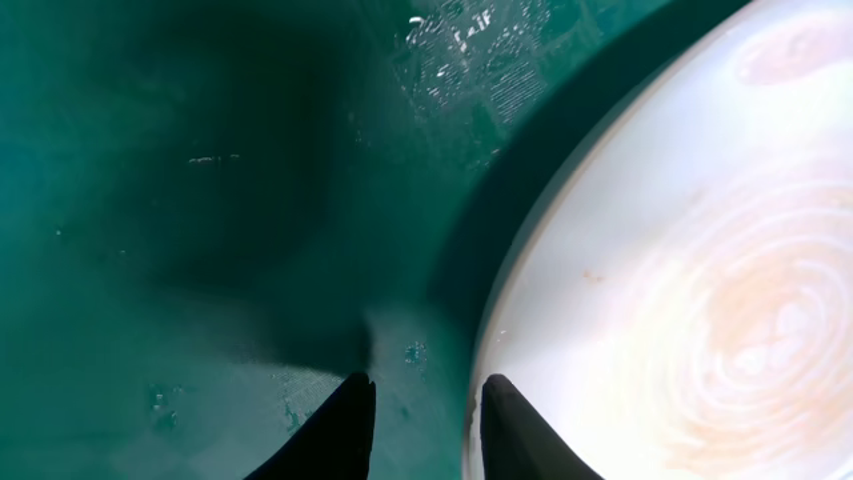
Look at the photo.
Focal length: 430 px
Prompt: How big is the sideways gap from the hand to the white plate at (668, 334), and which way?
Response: 2.7 inches to the right

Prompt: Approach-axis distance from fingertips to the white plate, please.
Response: 1.1 inches

